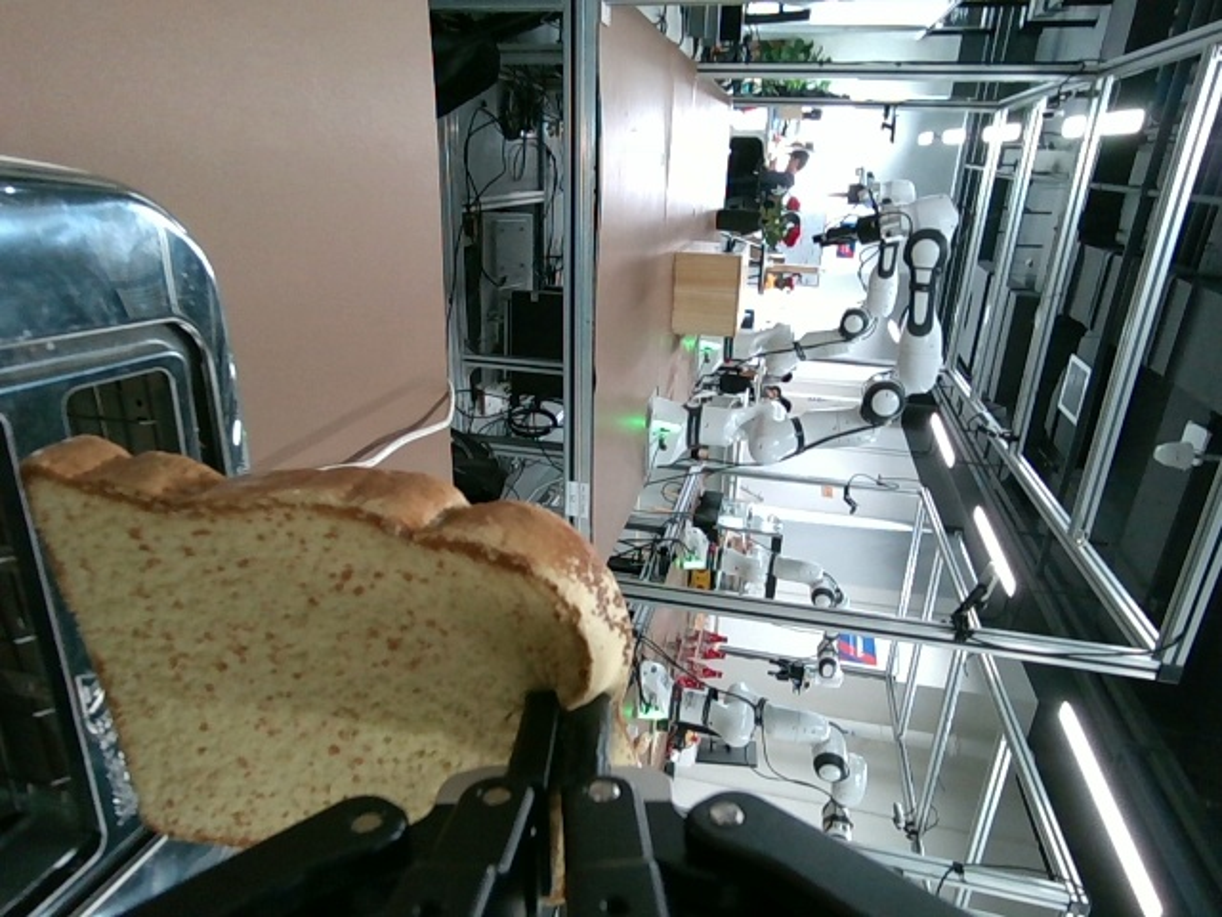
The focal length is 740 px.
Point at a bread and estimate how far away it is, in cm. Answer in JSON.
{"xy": [308, 660], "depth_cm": 15.5}
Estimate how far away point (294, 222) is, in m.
0.538
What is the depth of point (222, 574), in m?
0.152
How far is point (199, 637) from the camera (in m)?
0.158
